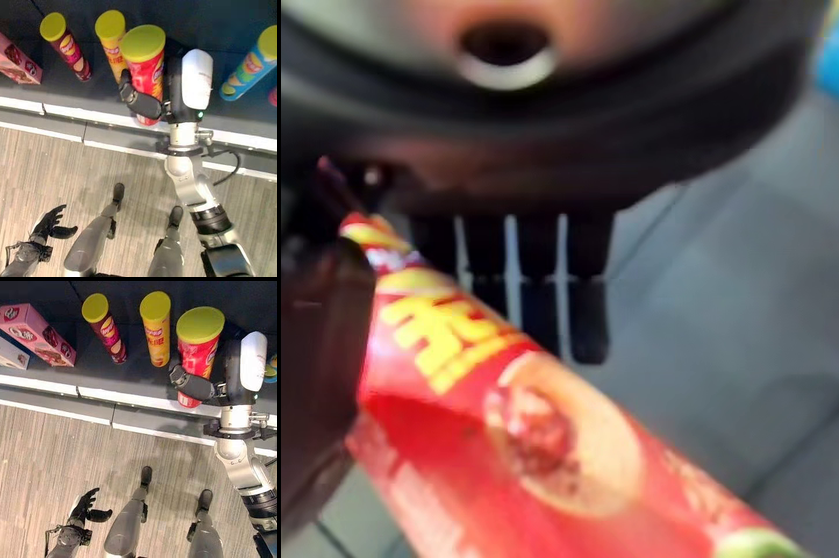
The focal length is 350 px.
1. Could you estimate how much farther the surface at column 806, row 295 is from the camera than the surface at column 288, row 160, in centimeters? Roughly is fine. Answer in JSON.
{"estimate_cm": 24}
2. camera-to-surface at column 791, row 304 minus camera-to-surface at column 495, row 400, in centimeters? Roughly is fine. Answer in JSON.
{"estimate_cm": 22}
3. Give me the depth of the surface at column 642, row 477. I need it in centimeters. Roughly is fine. Answer in JSON.
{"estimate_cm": 8}
4. At what distance from the camera does the surface at column 490, row 315 appear, in centimeters? Roughly is fine. Answer in JSON.
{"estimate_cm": 10}
5. How far back from the lens is the surface at column 746, row 486, in centimeters? Roughly is fine. Answer in JSON.
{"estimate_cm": 29}
